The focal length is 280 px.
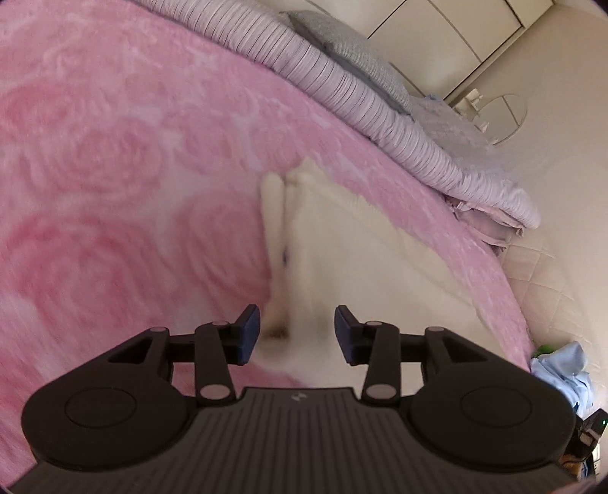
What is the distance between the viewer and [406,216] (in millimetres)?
559

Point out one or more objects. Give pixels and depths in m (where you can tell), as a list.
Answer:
- cream garment (365, 274)
- rolled lilac duvet (342, 95): 0.609 m
- pink bed blanket (114, 182): 0.181 m

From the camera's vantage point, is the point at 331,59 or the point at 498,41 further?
the point at 498,41

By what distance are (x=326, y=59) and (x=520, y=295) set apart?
1152 millimetres

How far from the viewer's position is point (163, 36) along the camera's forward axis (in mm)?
385

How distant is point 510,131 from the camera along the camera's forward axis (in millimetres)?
1384

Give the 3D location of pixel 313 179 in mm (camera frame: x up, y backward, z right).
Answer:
(77, -342, 19)

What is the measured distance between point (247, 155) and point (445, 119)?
1.135 metres

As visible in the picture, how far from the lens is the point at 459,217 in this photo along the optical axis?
35.91 inches

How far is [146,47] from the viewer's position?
1.084ft

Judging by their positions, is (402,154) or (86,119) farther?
(402,154)

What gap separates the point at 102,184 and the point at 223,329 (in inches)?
6.25

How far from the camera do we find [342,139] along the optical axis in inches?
22.75

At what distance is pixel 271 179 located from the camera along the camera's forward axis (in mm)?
311

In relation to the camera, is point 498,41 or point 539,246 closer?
point 539,246

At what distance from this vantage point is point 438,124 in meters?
1.021

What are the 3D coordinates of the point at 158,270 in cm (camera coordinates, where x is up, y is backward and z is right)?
(-1.8, -16.8, -9.0)

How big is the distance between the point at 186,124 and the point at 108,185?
141 millimetres
